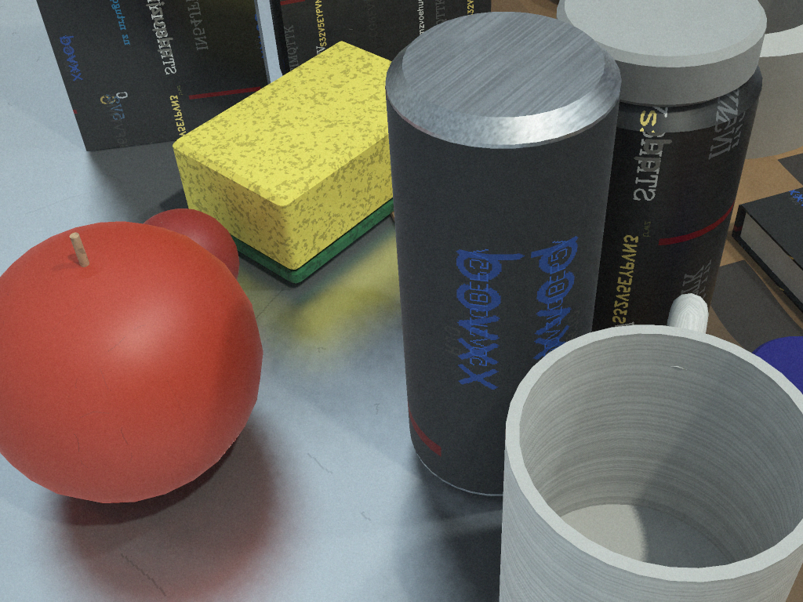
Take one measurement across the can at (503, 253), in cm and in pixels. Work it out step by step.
Actual size ~ 5.1 cm
Opposite edges: (396, 240), (599, 265)
Apparent size = sqrt((599 - 396)**2 + (265 - 240)**2) = 205 px
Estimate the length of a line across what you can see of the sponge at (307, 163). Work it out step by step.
Actual size ~ 7.2 cm
Opposite edges: (262, 89), (354, 240)
Apparent size = sqrt((354 - 262)**2 + (240 - 89)**2) = 177 px
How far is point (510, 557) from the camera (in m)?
0.232
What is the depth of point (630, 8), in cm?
26.5
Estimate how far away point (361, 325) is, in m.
0.354
